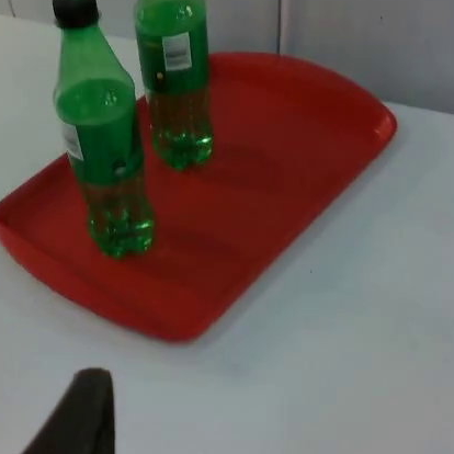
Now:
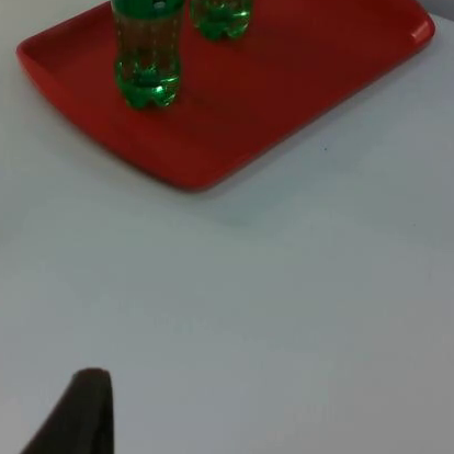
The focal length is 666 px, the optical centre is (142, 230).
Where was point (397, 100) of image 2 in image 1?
[373, 204]
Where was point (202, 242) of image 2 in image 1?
[205, 405]
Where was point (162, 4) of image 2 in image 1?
[123, 169]
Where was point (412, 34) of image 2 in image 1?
[376, 130]
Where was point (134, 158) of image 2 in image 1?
[121, 319]
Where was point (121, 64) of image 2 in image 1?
[93, 221]
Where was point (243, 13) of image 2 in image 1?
[205, 140]
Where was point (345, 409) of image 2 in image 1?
out of view
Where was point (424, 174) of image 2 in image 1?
[416, 286]
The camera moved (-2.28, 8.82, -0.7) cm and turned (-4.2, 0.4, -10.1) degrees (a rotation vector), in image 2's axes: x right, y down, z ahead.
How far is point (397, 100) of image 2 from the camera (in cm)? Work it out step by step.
Same point in image 1: (373, 204)
Lens distortion: small
Corrected for the turn = (373, 204) rotated by (4.2, -0.4, 10.1) degrees = (374, 196)
Shift in y = 196 − 100 = 96 px
Pixels from centre = 196 − 230 = -34 px
Depth = (focal length × move down − pixels from centre × move ahead) / shift = (666 × 8.82 − (-34) × (-0.7)) / 96 = (5874.12 − 23.8) / 96 = 5850.32 / 96 = 60.9 cm
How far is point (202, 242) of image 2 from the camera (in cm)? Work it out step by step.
Same point in image 1: (205, 405)
Lens distortion: small
Corrected for the turn = (205, 405) rotated by (4.2, -0.4, 10.1) degrees = (172, 362)
Shift in y = 362 − 242 = 120 px
Pixels from centre = 362 − 230 = 132 px
Depth = (focal length × move down − pixels from centre × move ahead) / shift = (666 × 8.82 − 132 × (-0.7)) / 120 = (5874.12 − (-92.4)) / 120 = 5966.52 / 120 = 49.7 cm
